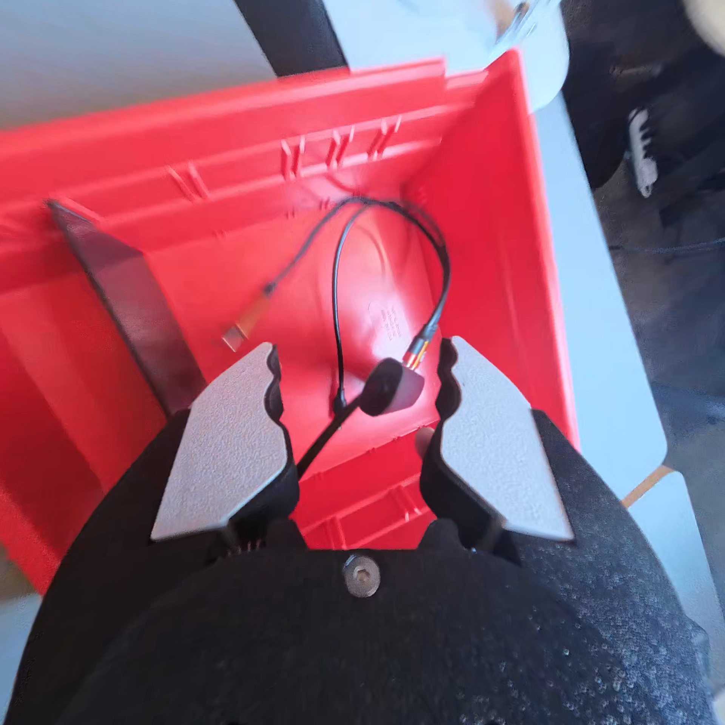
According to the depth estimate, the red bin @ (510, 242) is 15.7 centimeters from the camera.
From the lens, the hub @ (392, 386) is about 14.8 centimeters away.
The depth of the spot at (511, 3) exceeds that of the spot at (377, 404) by 5.9 centimeters.
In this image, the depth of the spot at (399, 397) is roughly 15.4 centimeters.
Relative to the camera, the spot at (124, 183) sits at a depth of 11.7 centimeters.
